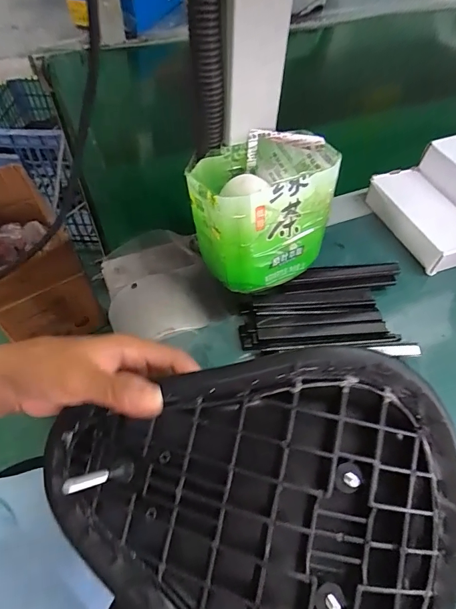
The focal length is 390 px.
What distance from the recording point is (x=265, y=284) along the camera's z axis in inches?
12.73

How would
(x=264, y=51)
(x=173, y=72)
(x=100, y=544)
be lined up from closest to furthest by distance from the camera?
(x=100, y=544) < (x=264, y=51) < (x=173, y=72)

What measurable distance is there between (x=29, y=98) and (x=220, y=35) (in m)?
2.320

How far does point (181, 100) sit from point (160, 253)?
66.4cm

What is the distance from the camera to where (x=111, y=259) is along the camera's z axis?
398 millimetres

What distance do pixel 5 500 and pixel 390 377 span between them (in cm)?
38.7

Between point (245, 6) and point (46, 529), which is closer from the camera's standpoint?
point (245, 6)

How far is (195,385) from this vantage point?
0.753 ft

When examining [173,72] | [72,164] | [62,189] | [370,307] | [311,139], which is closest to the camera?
[311,139]

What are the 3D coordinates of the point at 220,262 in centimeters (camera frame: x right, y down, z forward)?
(-0.6, -3.3, 30.6)

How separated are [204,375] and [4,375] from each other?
13.2 centimetres

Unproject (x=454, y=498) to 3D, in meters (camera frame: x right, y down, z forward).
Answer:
(0.126, 0.107, 0.215)

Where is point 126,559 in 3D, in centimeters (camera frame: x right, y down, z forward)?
(-5.8, 14.5, 22.0)

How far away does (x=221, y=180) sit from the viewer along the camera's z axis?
1.067 ft

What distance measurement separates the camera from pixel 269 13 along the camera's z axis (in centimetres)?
24.4

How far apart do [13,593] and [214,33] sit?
44.6cm

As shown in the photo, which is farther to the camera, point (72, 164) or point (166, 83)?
point (72, 164)

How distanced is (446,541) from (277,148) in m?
0.269

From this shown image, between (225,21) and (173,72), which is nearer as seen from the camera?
(225,21)

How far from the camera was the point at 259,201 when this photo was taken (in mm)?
265

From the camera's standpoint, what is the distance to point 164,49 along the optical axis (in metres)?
0.794

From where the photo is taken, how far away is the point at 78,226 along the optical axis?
148.7 centimetres

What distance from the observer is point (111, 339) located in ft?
0.869
